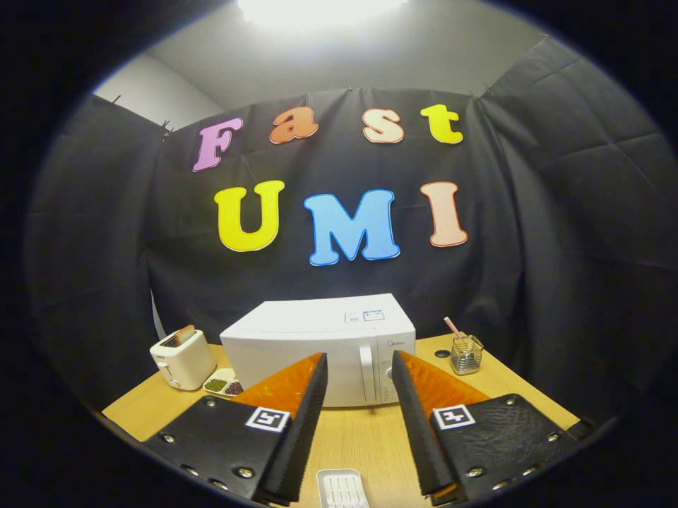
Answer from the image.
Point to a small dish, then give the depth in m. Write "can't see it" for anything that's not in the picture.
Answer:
(223, 385), 0.512 m
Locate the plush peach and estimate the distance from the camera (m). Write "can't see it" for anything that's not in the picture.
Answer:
can't see it
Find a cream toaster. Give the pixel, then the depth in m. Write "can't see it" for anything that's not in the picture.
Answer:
(182, 358), 0.486 m
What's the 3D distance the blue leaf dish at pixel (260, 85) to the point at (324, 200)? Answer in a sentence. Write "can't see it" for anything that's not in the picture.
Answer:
can't see it
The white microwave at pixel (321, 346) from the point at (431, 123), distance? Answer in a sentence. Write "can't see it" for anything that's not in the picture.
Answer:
It comes to 1.139 m.
